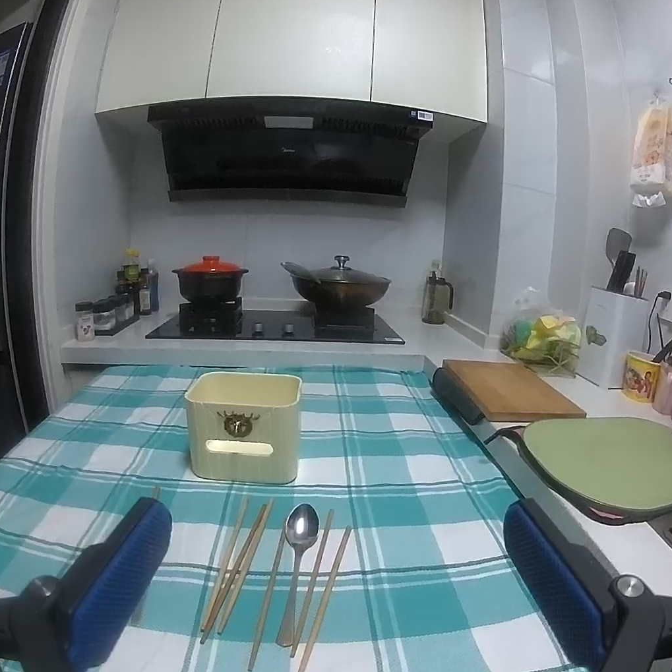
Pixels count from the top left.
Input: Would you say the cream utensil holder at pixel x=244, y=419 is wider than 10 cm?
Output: yes
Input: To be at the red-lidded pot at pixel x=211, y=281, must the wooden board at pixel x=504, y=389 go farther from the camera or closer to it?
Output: farther
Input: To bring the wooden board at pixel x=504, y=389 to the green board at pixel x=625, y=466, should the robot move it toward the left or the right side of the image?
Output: right
